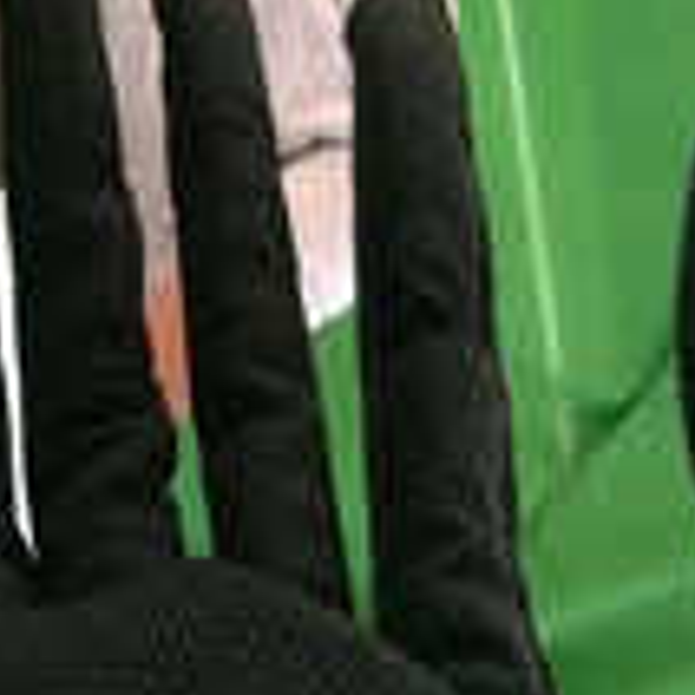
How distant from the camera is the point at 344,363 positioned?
134.9 centimetres

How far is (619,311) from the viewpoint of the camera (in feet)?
4.45

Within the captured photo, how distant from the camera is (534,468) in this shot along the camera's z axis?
1.36 metres

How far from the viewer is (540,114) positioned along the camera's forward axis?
133.4cm

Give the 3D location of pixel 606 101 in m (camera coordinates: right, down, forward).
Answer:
(0.427, -0.237, 1.337)

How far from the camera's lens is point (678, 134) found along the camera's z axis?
4.400ft

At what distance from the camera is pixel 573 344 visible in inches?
53.42

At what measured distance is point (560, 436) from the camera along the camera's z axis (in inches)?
53.51

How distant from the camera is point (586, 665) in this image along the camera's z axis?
4.452ft

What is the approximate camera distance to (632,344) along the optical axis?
53.46 inches
